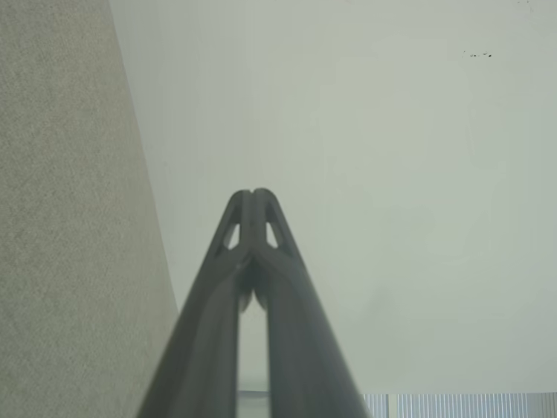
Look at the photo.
Pixel (x=197, y=254) or pixel (x=281, y=181), farther from camera?
Pixel (x=197, y=254)
From the camera's point of view, which is nearer: pixel (x=364, y=240) or pixel (x=254, y=72)?
Pixel (x=254, y=72)
What's the depth of pixel (x=492, y=369) in this frame? A rough figure will do.
43 in
I'd like to know the distance between pixel (x=492, y=369) and pixel (x=364, y=240). A rough figure will do.
24 in
Does pixel (x=333, y=103) fall at a range of less than 20 in from the camera? (Y/N)
N
